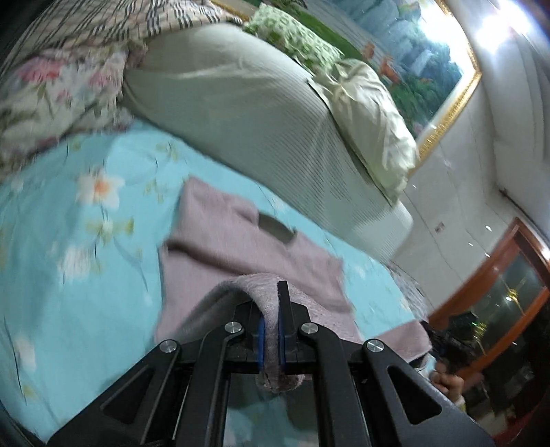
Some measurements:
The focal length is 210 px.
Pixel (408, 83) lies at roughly 65.2 centimeters from the camera.
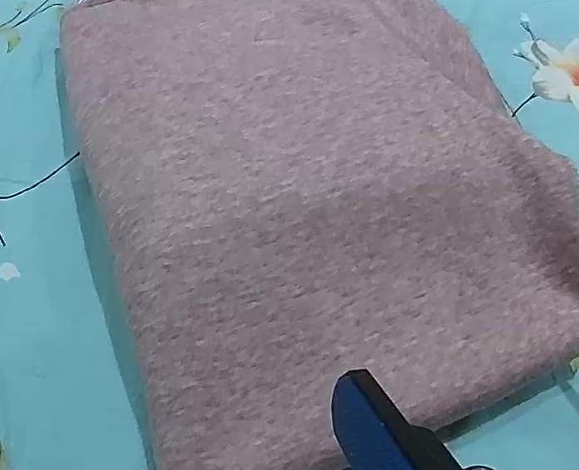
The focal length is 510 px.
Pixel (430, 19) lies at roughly 30.7 centimeters from the camera.
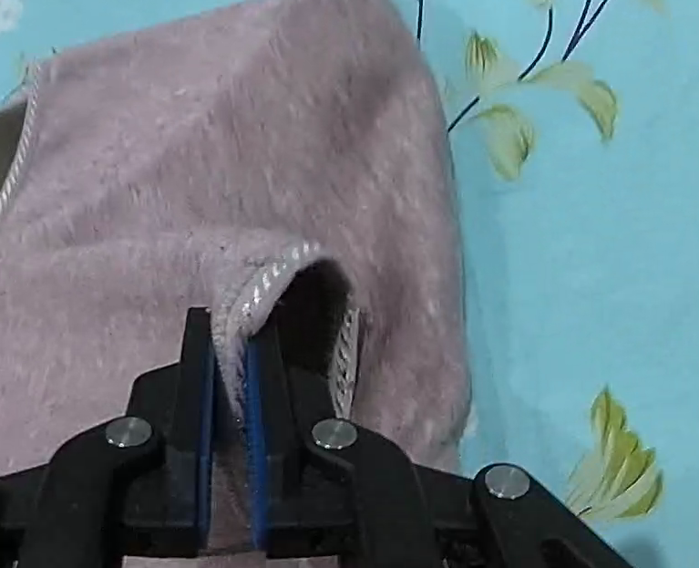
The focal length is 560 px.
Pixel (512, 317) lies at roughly 14.4 centimeters from the camera.
